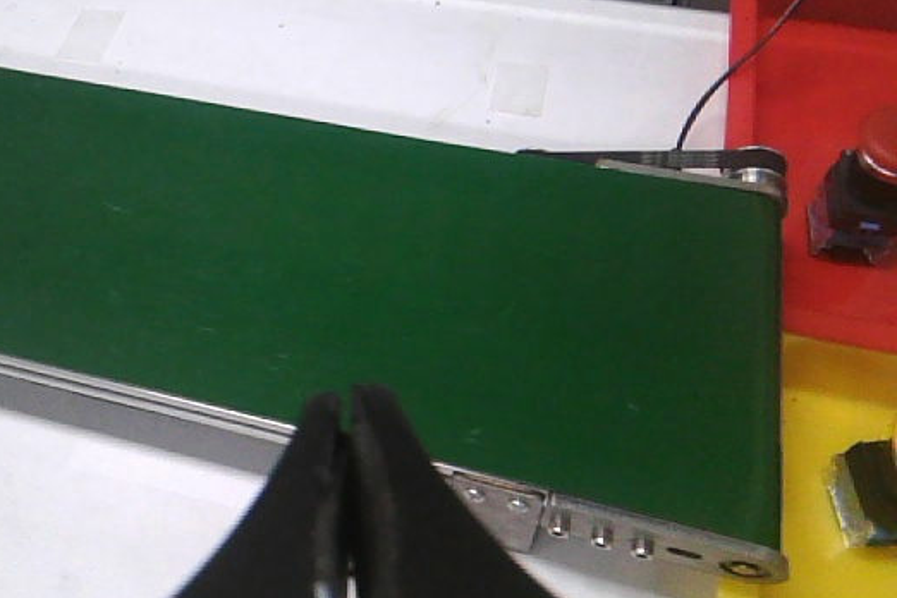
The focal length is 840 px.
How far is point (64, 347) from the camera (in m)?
0.34
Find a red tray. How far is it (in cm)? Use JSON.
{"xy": [825, 73], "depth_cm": 47.9}
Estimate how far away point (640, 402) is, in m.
0.31
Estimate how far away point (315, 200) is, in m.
0.37
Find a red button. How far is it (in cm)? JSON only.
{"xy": [880, 126], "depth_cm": 36.2}
